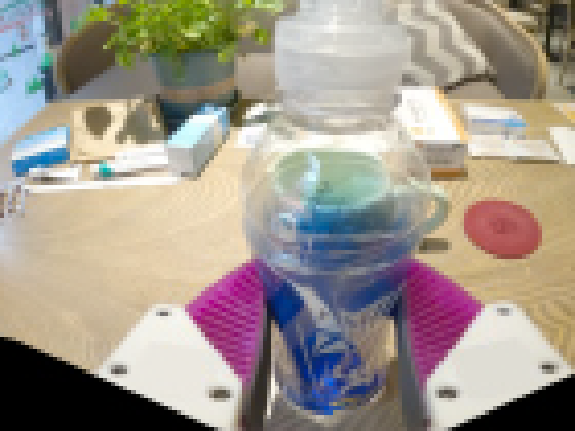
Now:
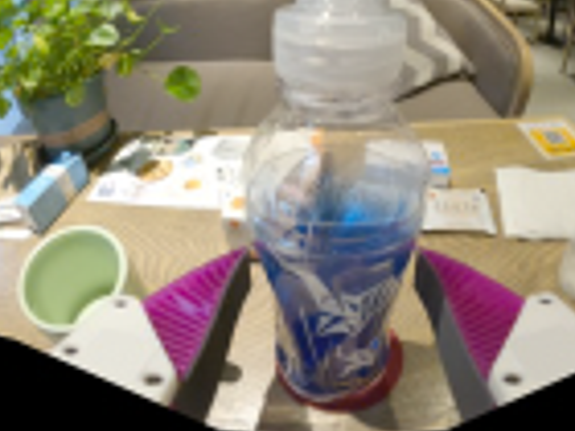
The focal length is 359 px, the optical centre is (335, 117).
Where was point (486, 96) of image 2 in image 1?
[506, 94]
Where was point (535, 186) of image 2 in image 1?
out of view
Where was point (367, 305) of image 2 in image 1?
moved
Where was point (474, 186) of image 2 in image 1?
[538, 137]
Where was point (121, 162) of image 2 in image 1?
[255, 118]
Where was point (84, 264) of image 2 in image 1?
hidden
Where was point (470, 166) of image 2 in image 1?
[532, 126]
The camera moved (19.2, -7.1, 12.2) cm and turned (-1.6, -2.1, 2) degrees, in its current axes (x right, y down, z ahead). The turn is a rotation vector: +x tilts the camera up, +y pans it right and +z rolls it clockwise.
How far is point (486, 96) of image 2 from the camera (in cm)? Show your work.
In image 1: (506, 94)
Lens distortion: too large to triangulate
Depth ≈ 107.6 cm
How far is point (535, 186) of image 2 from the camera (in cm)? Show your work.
In image 1: out of view, so can't triangulate
Depth ≈ 36.8 cm
